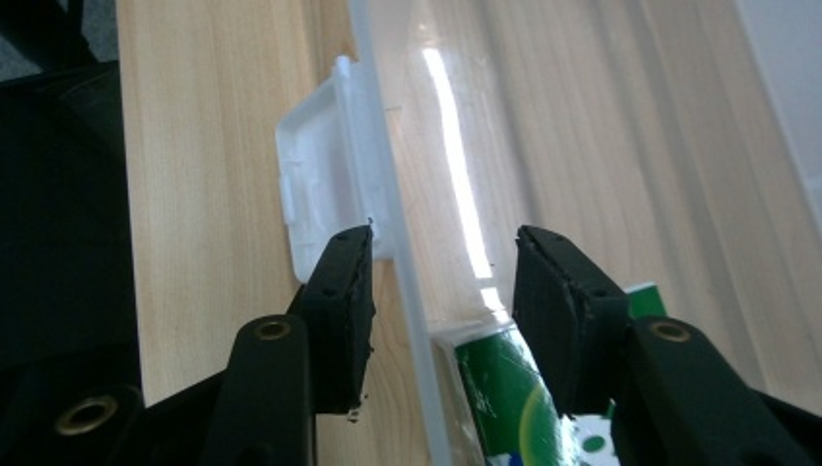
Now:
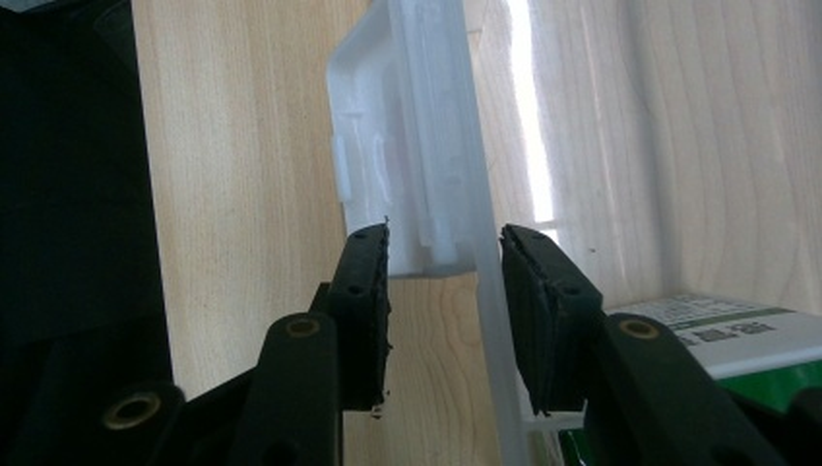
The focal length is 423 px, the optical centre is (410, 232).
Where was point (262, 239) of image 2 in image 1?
[229, 268]
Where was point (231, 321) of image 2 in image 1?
[200, 339]
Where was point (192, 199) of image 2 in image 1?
[168, 237]
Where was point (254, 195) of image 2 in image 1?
[223, 232]
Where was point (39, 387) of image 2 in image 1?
[1, 419]
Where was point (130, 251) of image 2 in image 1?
[104, 287]
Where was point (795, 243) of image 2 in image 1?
[631, 253]
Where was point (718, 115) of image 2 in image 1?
[570, 165]
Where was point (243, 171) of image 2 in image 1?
[213, 214]
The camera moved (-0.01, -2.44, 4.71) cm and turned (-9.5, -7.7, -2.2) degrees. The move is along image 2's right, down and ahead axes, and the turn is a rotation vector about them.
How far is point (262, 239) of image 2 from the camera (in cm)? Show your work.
Same point in image 1: (229, 268)
Lens distortion: small
Without the rotation = (229, 268) rotated by (9.5, 7.7, 2.2) degrees = (293, 192)
Disparity in y = 192 − 239 = -47 px
Pixels from centre = 192 − 232 = -40 px
Depth = (focal length × move down − pixels from centre × move ahead) ÷ disparity = (423 × (-2.44) − (-40) × 4.71) ÷ (-47) = (-1032.12 − (-188.4)) ÷ (-47) = -843.72 ÷ (-47) = 18.0 cm
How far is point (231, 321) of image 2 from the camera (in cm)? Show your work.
Same point in image 1: (200, 339)
Lens distortion: small
Without the rotation = (200, 339) rotated by (9.5, 7.7, 2.2) degrees = (269, 257)
Disparity in y = 257 − 321 = -64 px
Pixels from centre = 257 − 232 = 25 px
Depth = (focal length × move down − pixels from centre × move ahead) ÷ disparity = (423 × (-2.44) − 25 × 4.71) ÷ (-64) = (-1032.12 − 117.75) ÷ (-64) = -1149.87 ÷ (-64) = 18.0 cm
